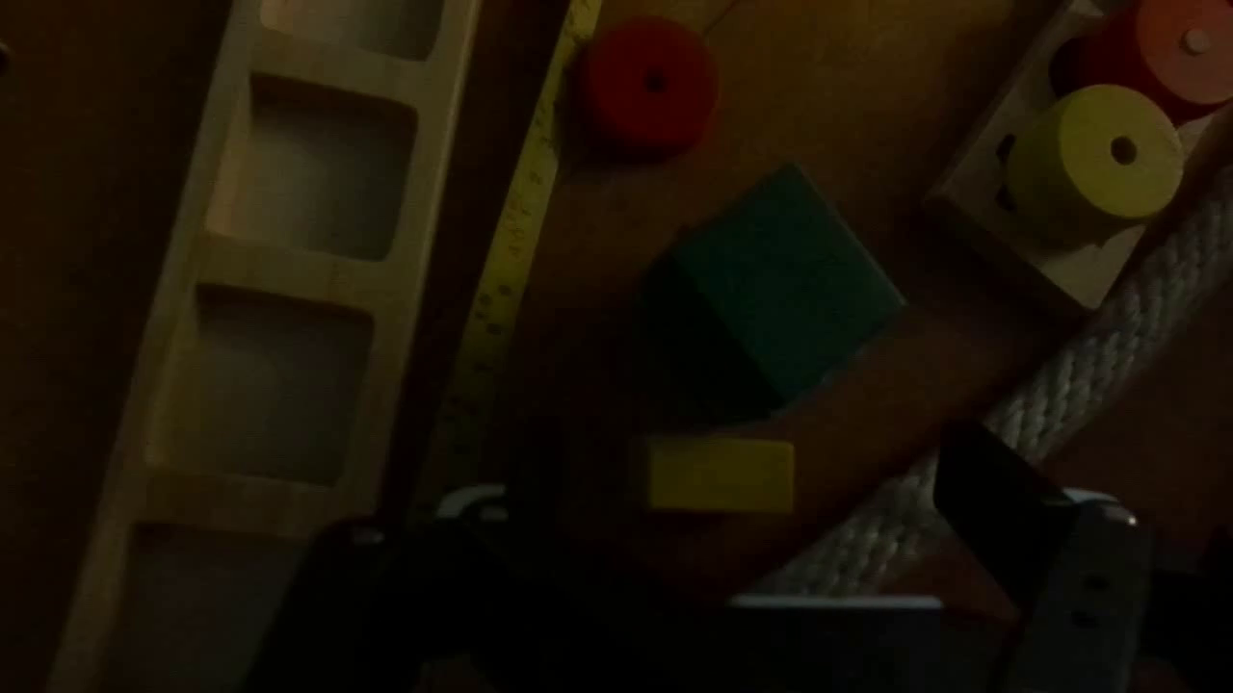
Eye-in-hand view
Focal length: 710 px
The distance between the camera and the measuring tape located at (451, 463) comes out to 0.17 m.
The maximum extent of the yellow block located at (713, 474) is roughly 0.03 m.
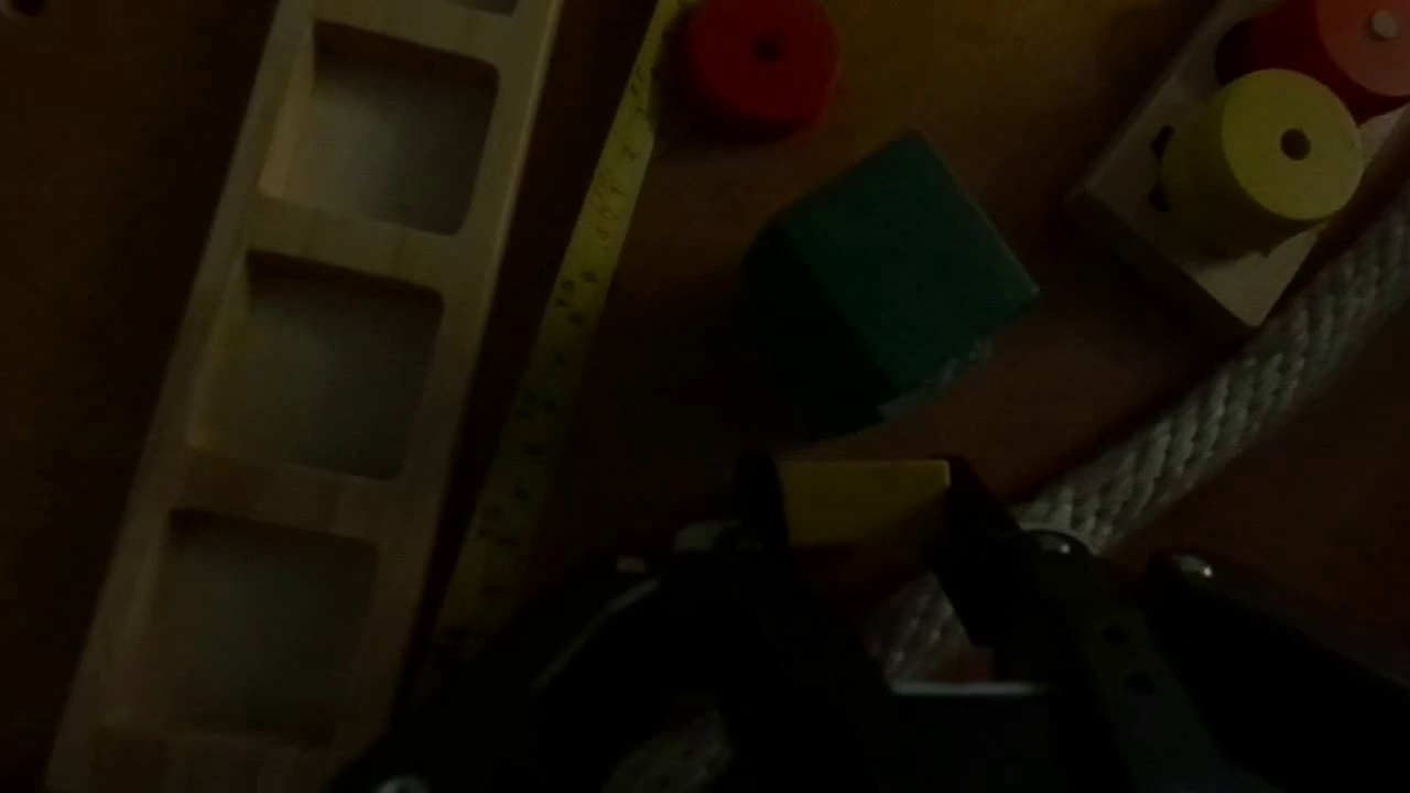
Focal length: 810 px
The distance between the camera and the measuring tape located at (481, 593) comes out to 0.17 m.
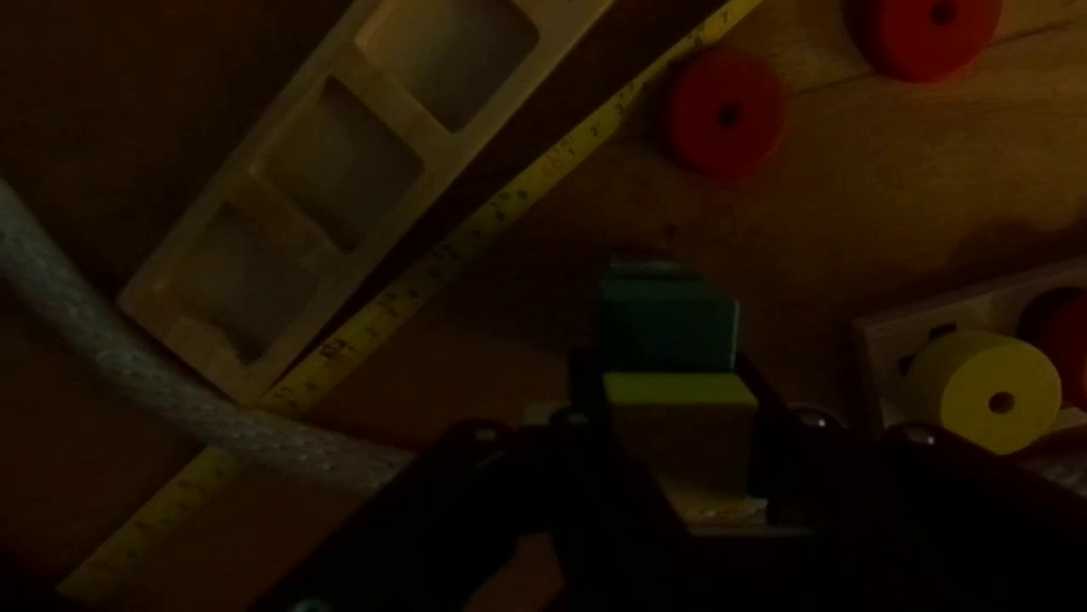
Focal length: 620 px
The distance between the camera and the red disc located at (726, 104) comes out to 0.19 m.
